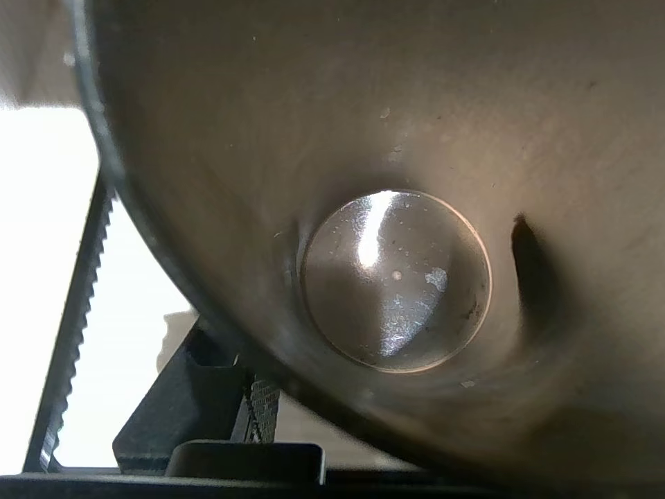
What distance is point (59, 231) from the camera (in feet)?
0.78

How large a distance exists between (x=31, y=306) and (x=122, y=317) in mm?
45

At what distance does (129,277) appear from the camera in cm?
22.7

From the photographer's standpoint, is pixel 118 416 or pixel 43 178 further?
pixel 43 178

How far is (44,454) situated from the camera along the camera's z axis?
0.20 m

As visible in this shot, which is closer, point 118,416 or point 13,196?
point 118,416

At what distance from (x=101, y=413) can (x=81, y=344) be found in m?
0.03

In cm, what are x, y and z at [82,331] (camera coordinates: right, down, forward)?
(-11.6, 3.8, 22.0)

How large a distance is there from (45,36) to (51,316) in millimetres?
170

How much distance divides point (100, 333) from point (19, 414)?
1.79 inches

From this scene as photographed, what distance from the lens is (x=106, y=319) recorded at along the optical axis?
22.1 cm

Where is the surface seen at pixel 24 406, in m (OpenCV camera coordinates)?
(-0.135, 0.069, 0.208)

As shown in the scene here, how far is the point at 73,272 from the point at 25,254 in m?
0.03

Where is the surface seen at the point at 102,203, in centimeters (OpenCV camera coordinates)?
(-11.6, -2.3, 24.0)

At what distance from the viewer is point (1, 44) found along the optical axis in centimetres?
25.0

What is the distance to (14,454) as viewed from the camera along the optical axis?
202mm

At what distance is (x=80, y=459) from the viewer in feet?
0.65

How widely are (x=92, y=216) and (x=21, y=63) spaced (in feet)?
0.33

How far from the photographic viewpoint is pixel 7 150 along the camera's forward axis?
0.812 ft

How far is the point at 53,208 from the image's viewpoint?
9.56 inches
